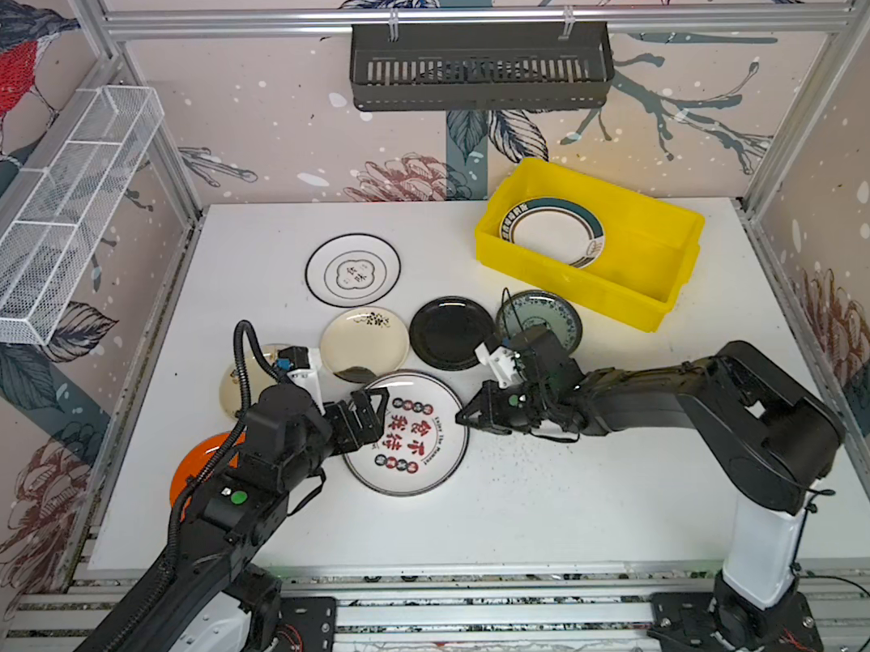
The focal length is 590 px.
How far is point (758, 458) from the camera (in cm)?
49.3
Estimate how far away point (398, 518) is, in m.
0.848
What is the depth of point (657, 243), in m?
1.134
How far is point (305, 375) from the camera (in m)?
0.747
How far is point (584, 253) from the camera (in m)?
1.121
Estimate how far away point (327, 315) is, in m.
1.064
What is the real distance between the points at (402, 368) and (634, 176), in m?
0.630
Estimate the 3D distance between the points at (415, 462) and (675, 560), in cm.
38.4
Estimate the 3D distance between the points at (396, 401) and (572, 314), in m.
0.351
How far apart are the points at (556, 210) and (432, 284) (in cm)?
31.0
